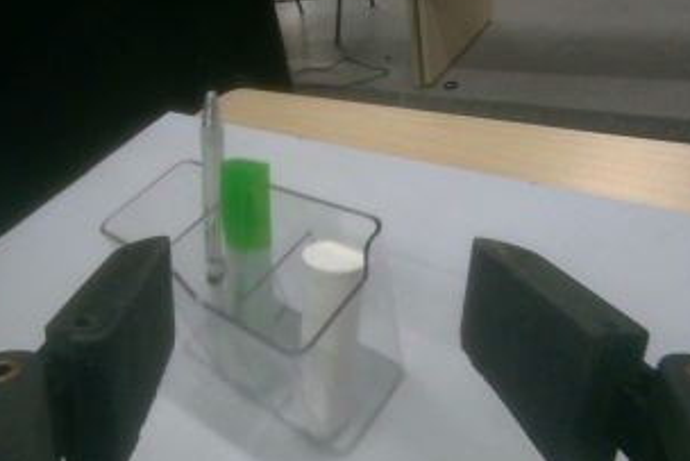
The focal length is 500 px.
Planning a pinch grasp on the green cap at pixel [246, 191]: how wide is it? Around 2.3 centimetres, I'd say.
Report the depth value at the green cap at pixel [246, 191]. About 22.2 centimetres.
